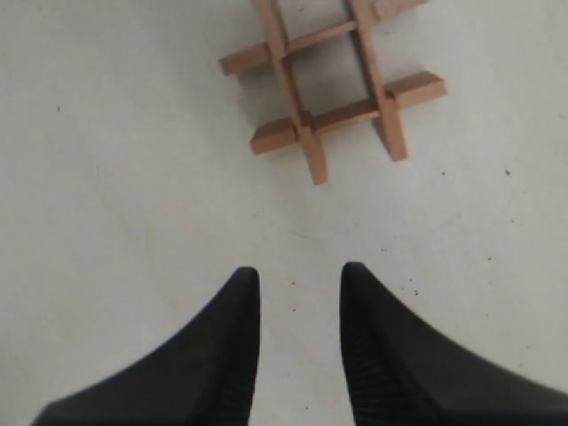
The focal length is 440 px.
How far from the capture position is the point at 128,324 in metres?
0.234

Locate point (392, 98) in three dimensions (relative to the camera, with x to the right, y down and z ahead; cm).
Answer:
(4.1, -3.6, 16.3)

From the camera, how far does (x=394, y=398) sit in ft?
0.219

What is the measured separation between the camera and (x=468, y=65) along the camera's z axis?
0.175m

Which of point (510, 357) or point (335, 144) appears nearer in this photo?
point (335, 144)

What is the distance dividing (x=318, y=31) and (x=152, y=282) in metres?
0.144

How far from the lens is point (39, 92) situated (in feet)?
0.619

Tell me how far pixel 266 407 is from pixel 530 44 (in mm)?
223

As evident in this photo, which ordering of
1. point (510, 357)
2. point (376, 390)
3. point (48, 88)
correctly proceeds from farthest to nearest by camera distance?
point (510, 357)
point (48, 88)
point (376, 390)

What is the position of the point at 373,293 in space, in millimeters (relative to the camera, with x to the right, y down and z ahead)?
(20, 22, 97)

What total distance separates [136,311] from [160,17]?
146 millimetres

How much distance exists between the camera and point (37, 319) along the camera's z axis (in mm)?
236

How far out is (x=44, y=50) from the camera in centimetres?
18.2

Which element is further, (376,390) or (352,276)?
(352,276)

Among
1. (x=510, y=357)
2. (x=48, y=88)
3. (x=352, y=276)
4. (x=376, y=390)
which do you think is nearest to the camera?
(x=376, y=390)

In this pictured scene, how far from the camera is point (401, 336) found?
7.8cm

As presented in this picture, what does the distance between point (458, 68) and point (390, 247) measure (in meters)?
0.084

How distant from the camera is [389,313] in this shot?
87 millimetres

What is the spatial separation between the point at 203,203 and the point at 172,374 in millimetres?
143

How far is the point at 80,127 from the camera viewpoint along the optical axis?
0.194 meters

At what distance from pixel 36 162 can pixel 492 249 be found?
0.213 meters

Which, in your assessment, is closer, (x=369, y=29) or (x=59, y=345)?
(x=369, y=29)

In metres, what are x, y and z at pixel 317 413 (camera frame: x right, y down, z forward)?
(0.020, 0.124, 0.251)
